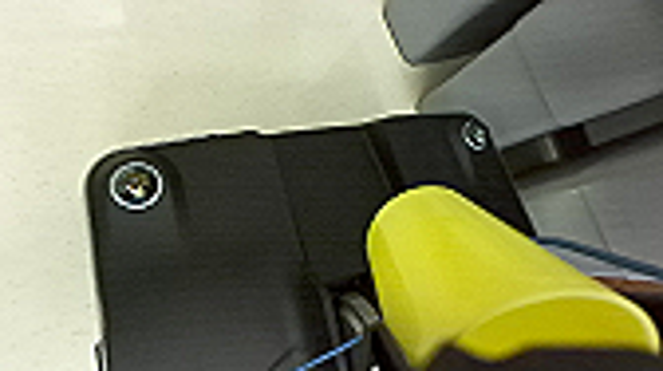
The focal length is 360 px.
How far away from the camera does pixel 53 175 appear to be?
2.071 feet

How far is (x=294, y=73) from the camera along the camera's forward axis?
875mm

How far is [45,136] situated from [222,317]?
519 mm

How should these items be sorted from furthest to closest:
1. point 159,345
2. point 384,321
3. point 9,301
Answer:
1. point 9,301
2. point 159,345
3. point 384,321

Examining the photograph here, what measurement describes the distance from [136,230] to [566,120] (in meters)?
0.73

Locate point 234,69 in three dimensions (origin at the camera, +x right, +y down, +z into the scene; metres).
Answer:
(-0.222, -0.267, 0.820)

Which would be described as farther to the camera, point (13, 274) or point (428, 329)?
point (13, 274)

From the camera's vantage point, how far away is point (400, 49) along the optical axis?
1006 millimetres

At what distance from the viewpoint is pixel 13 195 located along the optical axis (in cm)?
60.3

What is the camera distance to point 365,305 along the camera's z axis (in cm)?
37.6

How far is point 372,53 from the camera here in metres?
0.99

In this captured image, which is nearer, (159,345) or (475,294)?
(475,294)

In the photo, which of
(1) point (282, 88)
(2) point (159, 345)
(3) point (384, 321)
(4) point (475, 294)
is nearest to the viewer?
(4) point (475, 294)

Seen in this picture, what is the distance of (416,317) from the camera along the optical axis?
0.14 m

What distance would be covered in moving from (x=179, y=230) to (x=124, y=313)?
4.01 inches

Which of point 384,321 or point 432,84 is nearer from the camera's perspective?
point 384,321

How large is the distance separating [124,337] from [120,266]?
7.4 cm

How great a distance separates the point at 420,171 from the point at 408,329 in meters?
0.46

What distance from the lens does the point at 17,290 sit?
0.57 metres

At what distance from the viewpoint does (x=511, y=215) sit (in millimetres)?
614

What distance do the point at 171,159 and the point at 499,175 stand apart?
0.53m

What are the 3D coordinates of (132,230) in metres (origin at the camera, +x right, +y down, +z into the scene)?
(-0.226, 0.052, 0.404)

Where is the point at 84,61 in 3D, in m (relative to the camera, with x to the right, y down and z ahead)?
(-0.485, -0.245, 0.701)
